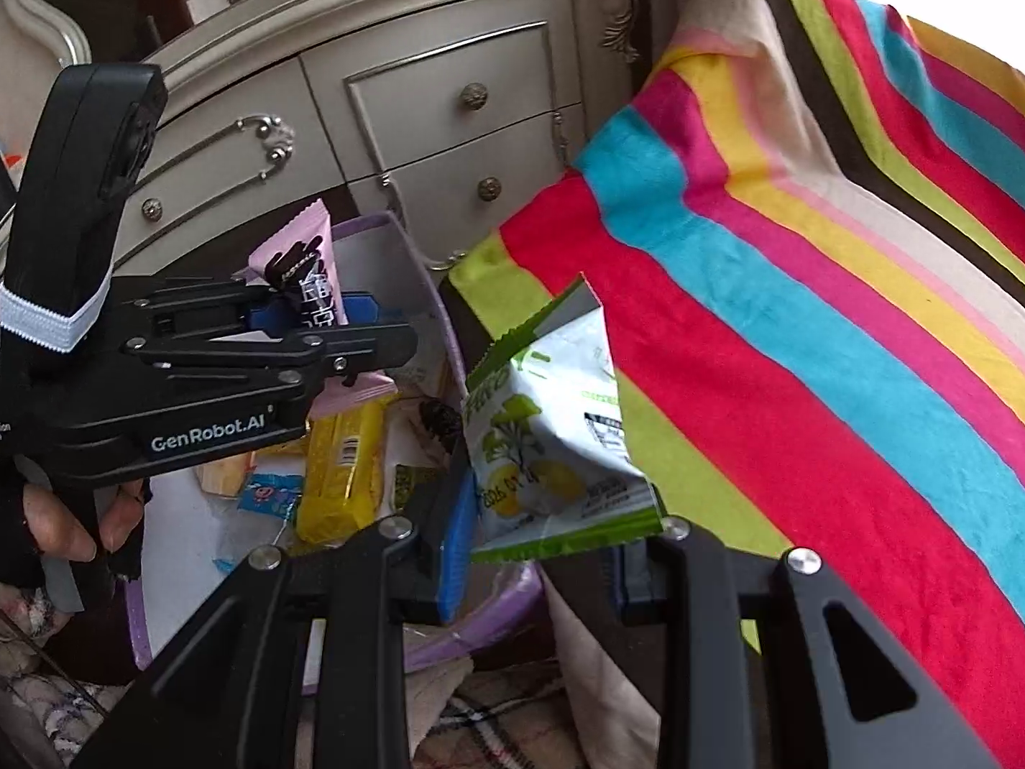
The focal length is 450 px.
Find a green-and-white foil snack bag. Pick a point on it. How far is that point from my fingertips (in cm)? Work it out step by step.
Where the fingertips would meet: pixel (536, 457), depth: about 12.9 cm
Green-and-white foil snack bag: pixel (558, 483), depth: about 8.8 cm
Forward = object depth - fingertip depth = 8.8 - 12.9 = -4.1 cm
Right of the fingertips: about 0.4 cm
Down from the fingertips: about -0.6 cm
Total distance = sqrt(forward^2 + right^2 + down^2) = sqrt((-4.1)^2 + 0.4^2 + (-0.6)^2) = 4.2 cm
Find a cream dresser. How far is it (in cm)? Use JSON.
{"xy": [443, 88], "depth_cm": 37.6}
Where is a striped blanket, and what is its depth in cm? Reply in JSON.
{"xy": [822, 233], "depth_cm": 26.7}
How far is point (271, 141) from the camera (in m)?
0.36
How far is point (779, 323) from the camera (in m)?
0.22
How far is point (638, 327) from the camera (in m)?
0.24
